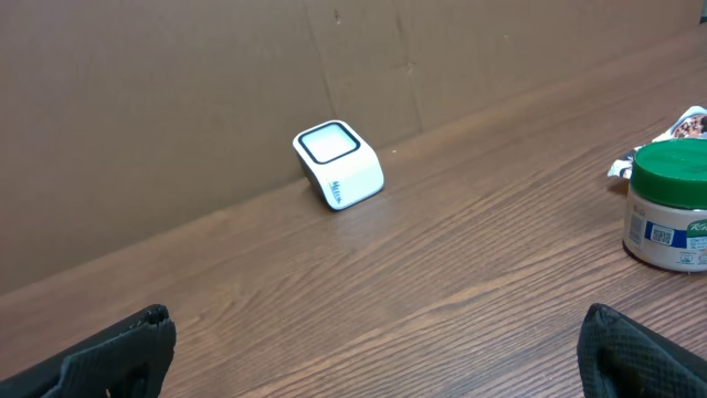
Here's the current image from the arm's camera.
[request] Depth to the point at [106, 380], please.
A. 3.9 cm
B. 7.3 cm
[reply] B. 7.3 cm
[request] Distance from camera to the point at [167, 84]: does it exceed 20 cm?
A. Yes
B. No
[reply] A. Yes
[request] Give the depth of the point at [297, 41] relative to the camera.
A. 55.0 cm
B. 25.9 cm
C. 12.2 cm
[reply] A. 55.0 cm
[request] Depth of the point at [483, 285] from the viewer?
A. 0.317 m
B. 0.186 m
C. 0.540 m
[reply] A. 0.317 m
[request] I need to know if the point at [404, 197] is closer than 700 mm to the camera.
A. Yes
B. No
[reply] A. Yes
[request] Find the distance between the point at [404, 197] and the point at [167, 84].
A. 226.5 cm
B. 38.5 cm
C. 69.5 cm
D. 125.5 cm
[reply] B. 38.5 cm
